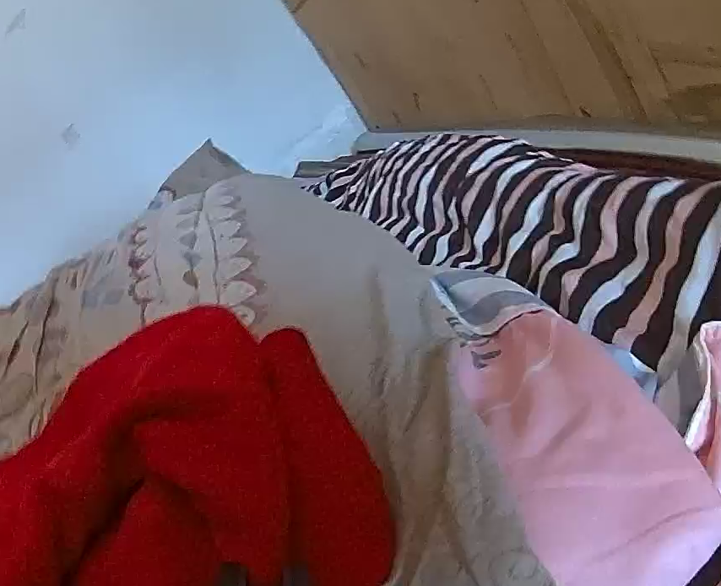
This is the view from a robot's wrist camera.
Prompt: The spot at (17, 379) is it farther from camera than the pink cloth at (593, 469)? Return JSON.
Response: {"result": true}

Prompt: Is the spot at (378, 540) less than 10 centimeters away from where the picture was taken? Return JSON.
Response: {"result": false}

Prompt: Which has the larger distance to the camera, the spot at (409, 380) or the spot at (323, 140)? Return JSON.
Response: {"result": "spot at (323, 140)"}

Prompt: Quick one: the spot at (390, 3) nearer the lens than the spot at (597, 562)? Return JSON.
Response: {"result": false}

Prompt: How far away from the viewer does the spot at (335, 215) sit (cm)? Return JSON.
Response: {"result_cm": 58.2}

